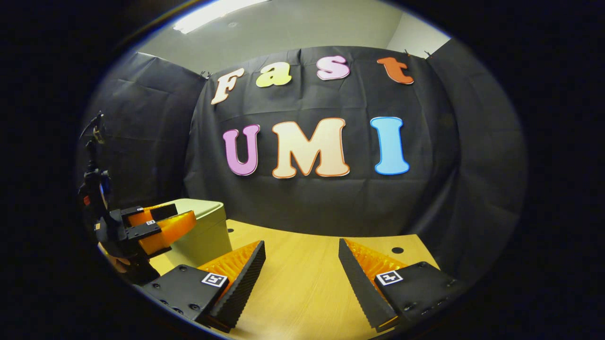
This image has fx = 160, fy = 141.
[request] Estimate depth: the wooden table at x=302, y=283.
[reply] Approximately 37.7 centimetres
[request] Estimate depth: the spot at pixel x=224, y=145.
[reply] Approximately 90.1 centimetres
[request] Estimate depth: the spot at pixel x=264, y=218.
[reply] Approximately 83.5 centimetres
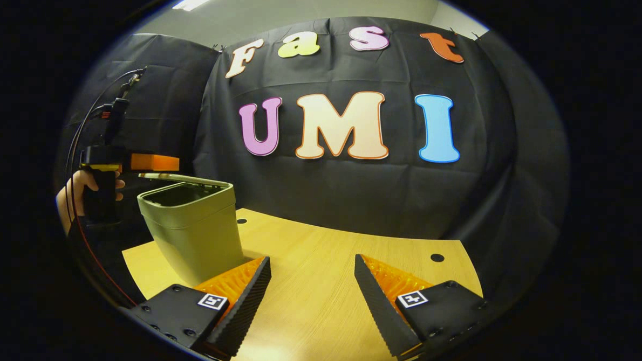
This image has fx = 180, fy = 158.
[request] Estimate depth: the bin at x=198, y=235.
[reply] Approximately 26.8 centimetres
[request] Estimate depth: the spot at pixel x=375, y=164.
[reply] Approximately 65.4 centimetres
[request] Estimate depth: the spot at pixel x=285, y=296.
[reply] Approximately 34.6 centimetres
